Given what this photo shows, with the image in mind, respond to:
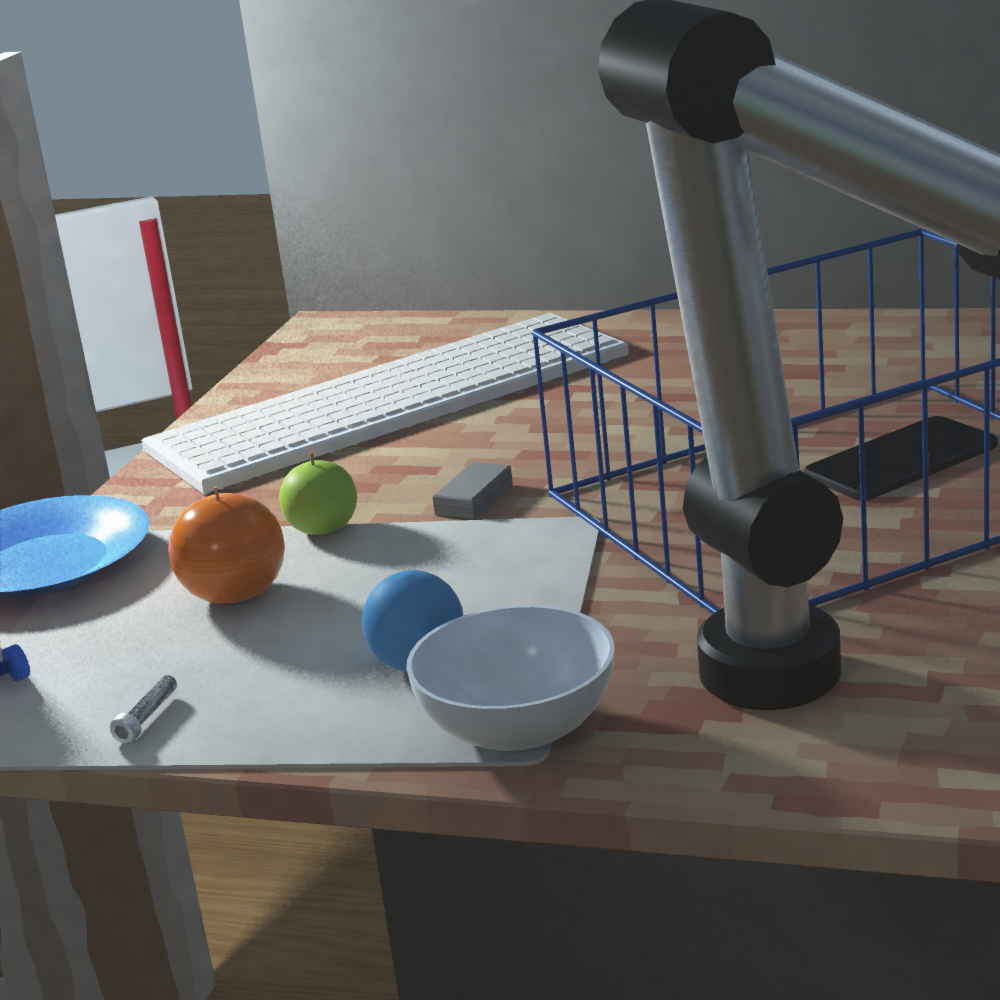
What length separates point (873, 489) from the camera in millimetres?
1397

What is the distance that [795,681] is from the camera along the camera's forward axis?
1.13 metres

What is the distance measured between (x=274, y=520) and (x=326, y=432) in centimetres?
27.3

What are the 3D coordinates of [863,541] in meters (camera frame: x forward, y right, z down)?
(1.254, 0.245, 0.028)

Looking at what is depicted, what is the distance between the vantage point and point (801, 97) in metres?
0.98

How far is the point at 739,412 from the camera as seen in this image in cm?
107.2

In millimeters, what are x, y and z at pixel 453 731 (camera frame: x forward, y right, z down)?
(1103, -28, 137)

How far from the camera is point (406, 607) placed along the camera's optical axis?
3.899ft

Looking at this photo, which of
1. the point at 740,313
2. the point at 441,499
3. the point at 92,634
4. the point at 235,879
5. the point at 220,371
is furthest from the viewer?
the point at 220,371

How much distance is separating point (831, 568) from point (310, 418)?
0.53 m

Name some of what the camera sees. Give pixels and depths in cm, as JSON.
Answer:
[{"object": "bolt", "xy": [142, 711], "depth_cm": 119.1}, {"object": "phone", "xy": [900, 457], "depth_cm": 144.3}]

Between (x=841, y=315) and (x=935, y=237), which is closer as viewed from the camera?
(x=935, y=237)

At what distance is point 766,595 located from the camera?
3.693 feet

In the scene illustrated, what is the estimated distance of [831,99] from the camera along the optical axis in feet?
3.23

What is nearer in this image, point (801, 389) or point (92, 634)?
point (92, 634)

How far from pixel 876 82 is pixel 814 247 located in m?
0.17

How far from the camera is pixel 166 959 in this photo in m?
2.32

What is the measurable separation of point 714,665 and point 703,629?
0.107ft
